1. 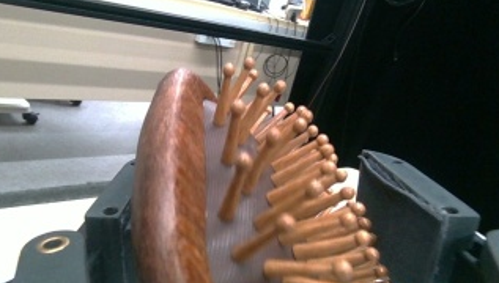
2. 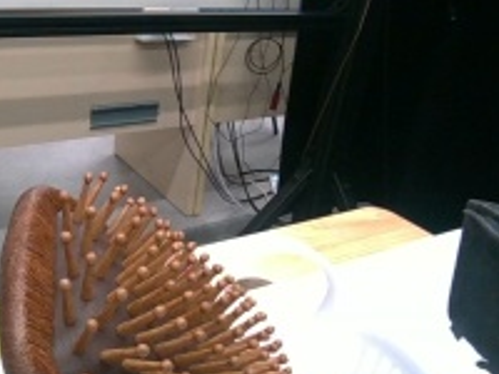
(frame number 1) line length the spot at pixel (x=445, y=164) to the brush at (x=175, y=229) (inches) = 55
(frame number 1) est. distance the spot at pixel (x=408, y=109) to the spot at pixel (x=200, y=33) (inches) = 33
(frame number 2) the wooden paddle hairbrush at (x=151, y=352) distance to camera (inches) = 5
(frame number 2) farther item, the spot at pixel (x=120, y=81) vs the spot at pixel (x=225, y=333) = spot at pixel (x=120, y=81)
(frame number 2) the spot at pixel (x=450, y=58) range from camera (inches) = 57
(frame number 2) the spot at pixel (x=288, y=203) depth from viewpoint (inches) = 61
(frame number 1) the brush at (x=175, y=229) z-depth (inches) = 2
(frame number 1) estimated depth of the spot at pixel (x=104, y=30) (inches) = 45
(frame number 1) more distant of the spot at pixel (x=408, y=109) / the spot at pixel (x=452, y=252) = spot at pixel (x=408, y=109)
